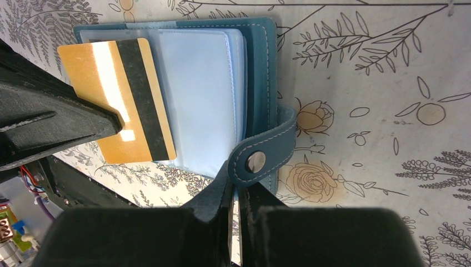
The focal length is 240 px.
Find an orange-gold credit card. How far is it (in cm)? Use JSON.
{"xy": [110, 68], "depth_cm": 14.4}
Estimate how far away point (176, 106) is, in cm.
15.1
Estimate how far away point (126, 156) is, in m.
0.18
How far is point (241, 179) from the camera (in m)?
0.10
